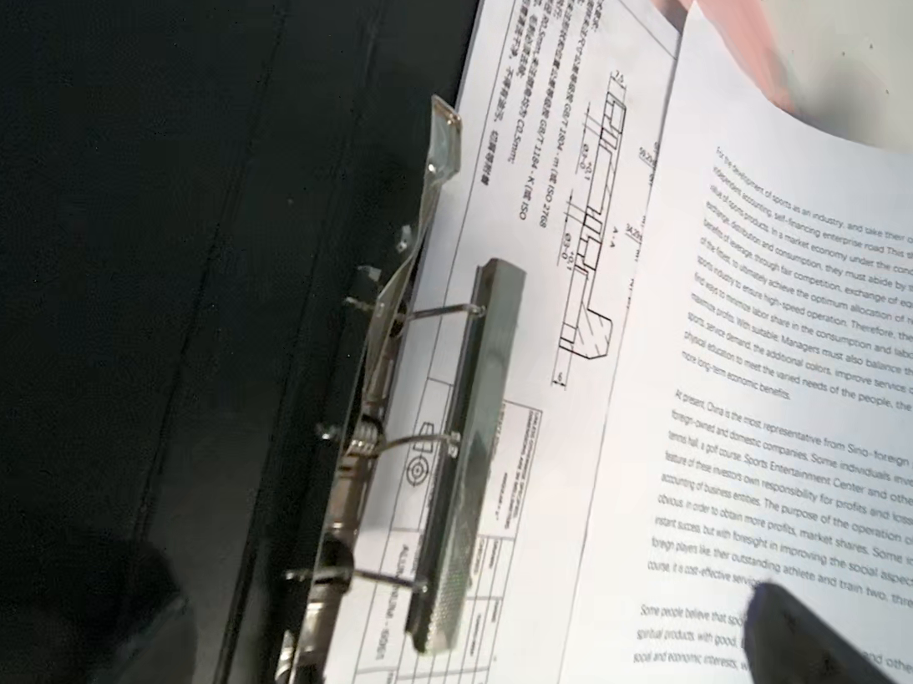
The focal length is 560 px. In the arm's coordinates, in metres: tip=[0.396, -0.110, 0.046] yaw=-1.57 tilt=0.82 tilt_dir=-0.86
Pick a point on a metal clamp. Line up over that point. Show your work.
Metal clamp: at (468, 451)
Where the gripper would land: (414, 576)
Gap right in the picture ≈ 0.011 m
Gap up in the picture ≈ 0.020 m
Picture right, in the arm's axes = (cos(yaw), sin(yaw)) = (cos(-1.57), sin(-1.57)) = (0.001, -1.000)
Picture up, in the arm's axes = (-sin(yaw), cos(yaw)) = (1.000, 0.001)
Move = gap right × picture right + gap up × picture up = 0.011 × (0.001, -1.000) + 0.020 × (1.000, 0.001) = (0.020, -0.011) m
Goal = tip + move = (0.396, -0.110) + (0.020, -0.011) = (0.416, -0.121) m
Distance to move = √(0.020² + (-0.011)²) = 0.023 m
Lined up already (within 0.02 m)? 0.023 ≥ 0.02, so no
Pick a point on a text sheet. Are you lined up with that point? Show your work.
Text sheet: at (902, 388)
Where the gripper would land: (414, 576)
Gap right in the picture ≈ 0.200 m
Gap up in the picture ≈ 0.016 m
Picture right, in the arm's axes = (cos(yaw), sin(yaw)) = (cos(-1.57), sin(-1.57)) = (0.001, -1.000)
Picture up, in the arm's axes = (-sin(yaw), cos(yaw)) = (1.000, 0.001)
Move = gap right × picture right + gap up × picture up = 0.200 × (0.001, -1.000) + 0.016 × (1.000, 0.001) = (0.016, -0.200) m
Goal = tip + move = (0.396, -0.110) + (0.016, -0.200) = (0.412, -0.310) m
Distance to move = √(0.016² + (-0.200)²) = 0.201 m
Lined up (within 0.02 m)? 0.201 ≥ 0.02, so no
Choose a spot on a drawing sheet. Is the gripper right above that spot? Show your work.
Drawing sheet: at (560, 175)
Where the gripper would land: (414, 576)
Gap right in the picture ≈ 0.060 m
Gap up in the picture ≈ 0.080 m
Picture right, in the arm's axes = (cos(yaw), sin(yaw)) = (cos(-1.57), sin(-1.57)) = (0.001, -1.000)
Picture up, in the arm's axes = (-sin(yaw), cos(yaw)) = (1.000, 0.001)
Move = gap right × picture right + gap up × picture up = 0.060 × (0.001, -1.000) + 0.080 × (1.000, 0.001) = (0.080, -0.060) m
Goal = tip + move = (0.396, -0.110) + (0.080, -0.060) = (0.476, -0.170) m
Distance to move = √(0.080² + (-0.060)²) = 0.100 m
Lined up (within 0.02 m)? 0.100 ≥ 0.02, so no
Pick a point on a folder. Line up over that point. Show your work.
Folder: at (33, 175)
Where the gripper would land: (414, 576)
Gap right in the picture ≈ -0.057 m
Gap up in the picture ≈ 0.066 m
Picture right, in the arm's axes = (cos(yaw), sin(yaw)) = (cos(-1.57), sin(-1.57)) = (0.001, -1.000)
Picture up, in the arm's axes = (-sin(yaw), cos(yaw)) = (1.000, 0.001)
Move = gap right × picture right + gap up × picture up = -0.057 × (0.001, -1.000) + 0.066 × (1.000, 0.001) = (0.066, 0.057) m
Goal = tip + move = (0.396, -0.110) + (0.066, 0.057) = (0.462, -0.053) m
Distance to move = √(0.066² + 0.057²) = 0.087 m
Lined up already (within 0.02 m)? 0.087 ≥ 0.02, so no
